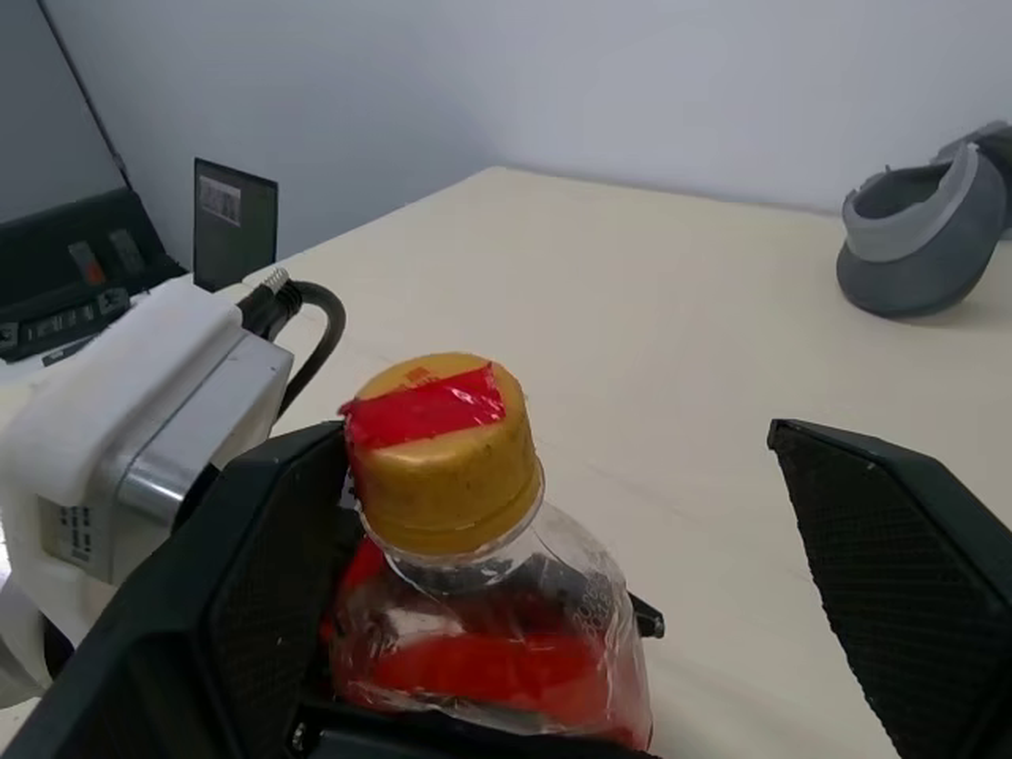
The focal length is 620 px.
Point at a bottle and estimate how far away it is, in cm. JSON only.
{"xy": [483, 609], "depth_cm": 10.8}
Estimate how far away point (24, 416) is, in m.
0.092
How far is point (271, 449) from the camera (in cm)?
8.3
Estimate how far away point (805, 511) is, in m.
0.094
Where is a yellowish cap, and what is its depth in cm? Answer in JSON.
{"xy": [445, 494], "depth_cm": 8.5}
